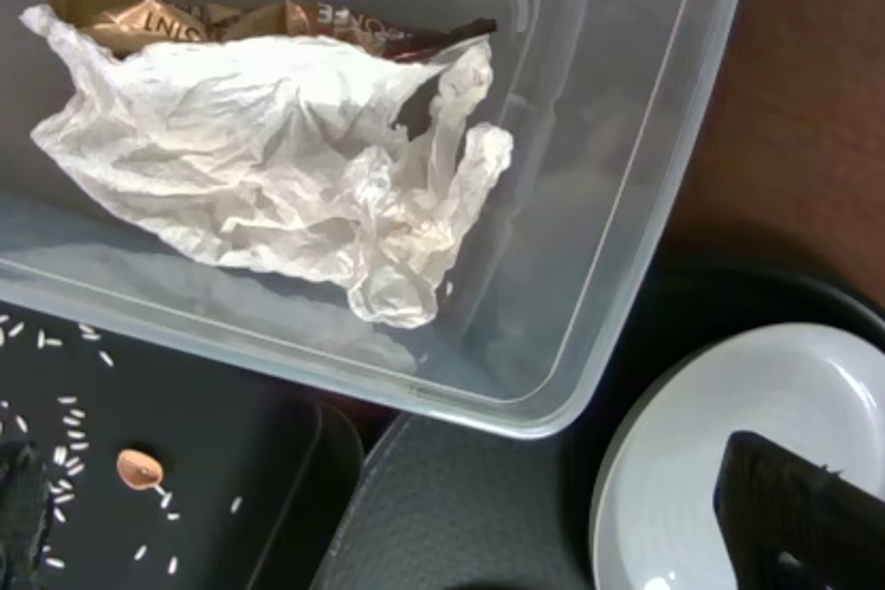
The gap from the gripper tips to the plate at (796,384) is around 31.6 cm.
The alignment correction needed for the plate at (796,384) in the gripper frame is 20.0 cm to the right and 14.4 cm down.
